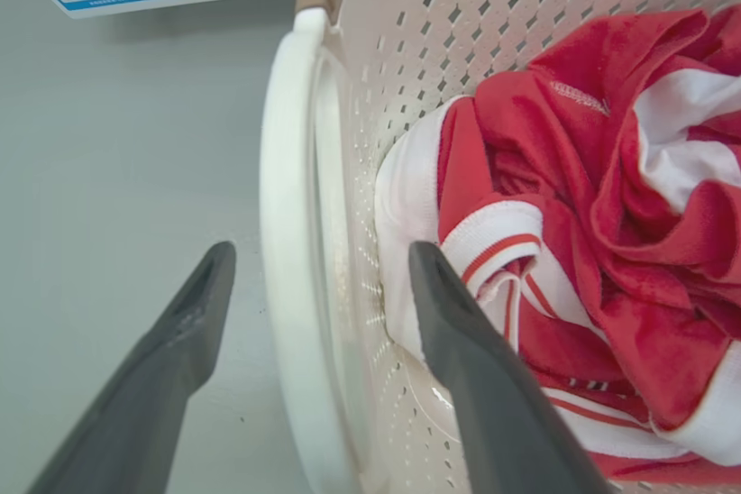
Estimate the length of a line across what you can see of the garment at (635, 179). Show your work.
Physical size ≈ 18.9 cm
Endpoints: (635, 15), (635, 471)
Size in pixels = 471 - 15 = 456 px
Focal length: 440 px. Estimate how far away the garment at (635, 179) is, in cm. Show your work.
Depth = focal length × physical size / size in pixels = 440 × 18.9 / 456 = 18.2 cm
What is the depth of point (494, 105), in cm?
18.7
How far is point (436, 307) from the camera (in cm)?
9.0
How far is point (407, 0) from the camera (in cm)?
15.5
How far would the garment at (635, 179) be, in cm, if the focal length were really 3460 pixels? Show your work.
Depth = focal length × physical size / size in pixels = 3460 × 18.9 / 456 = 143.4 cm
